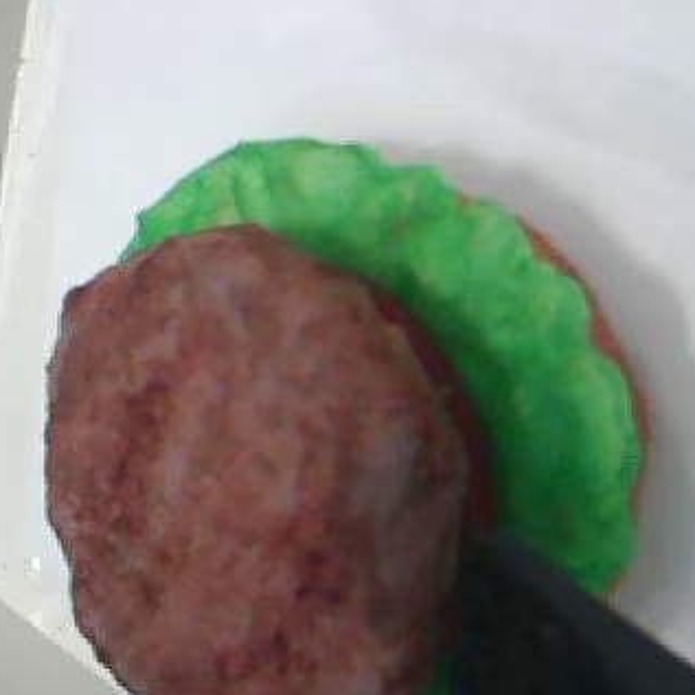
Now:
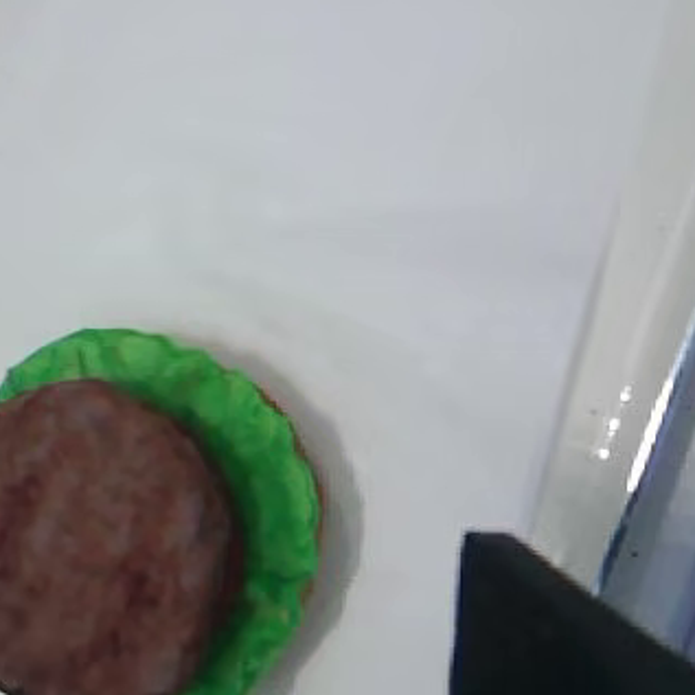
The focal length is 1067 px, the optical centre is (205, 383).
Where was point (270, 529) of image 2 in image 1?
[546, 478]
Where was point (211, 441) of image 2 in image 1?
[443, 325]
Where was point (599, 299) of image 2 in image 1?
out of view
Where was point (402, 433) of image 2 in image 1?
out of view
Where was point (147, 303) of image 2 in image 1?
[351, 97]
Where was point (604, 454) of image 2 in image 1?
out of view
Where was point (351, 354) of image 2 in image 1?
out of view
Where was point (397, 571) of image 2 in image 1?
out of view
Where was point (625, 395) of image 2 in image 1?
out of view
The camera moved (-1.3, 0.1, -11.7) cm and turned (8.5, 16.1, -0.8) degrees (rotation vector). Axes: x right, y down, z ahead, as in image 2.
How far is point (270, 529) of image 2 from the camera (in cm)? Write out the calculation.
Match in image 1: (546, 478)
Lens distortion: small
With the camera's turn undone = (546, 478) rotated by (-8.5, -16.1, 0.8) degrees = (237, 636)
Shift in y = 636 - 529 = 107 px
Pixels from centre = 636 - 383 = 253 px
Depth = (focal length * move down - pixels from centre * move ahead) / shift = (1067 * 0.1 - 253 * (-11.7)) / 107 = (106.7 - (-2960.1)) / 107 = 3066.8 / 107 = 28.7 cm
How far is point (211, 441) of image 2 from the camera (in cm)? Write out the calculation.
Match in image 1: (443, 325)
Lens distortion: small
With the camera's turn undone = (443, 325) rotated by (-8.5, -16.1, 0.8) degrees = (139, 485)
Shift in x = 139 - 211 = -72 px
Pixels from centre = 139 - 205 = -66 px
Depth = (focal length * move right - pixels from centre * move ahead) / shift = (1067 * (-1.3) - (-66) * (-11.7)) / (-72) = (-1387.1 - 772.2) / (-72) = -2159.3 / (-72) = 30.0 cm
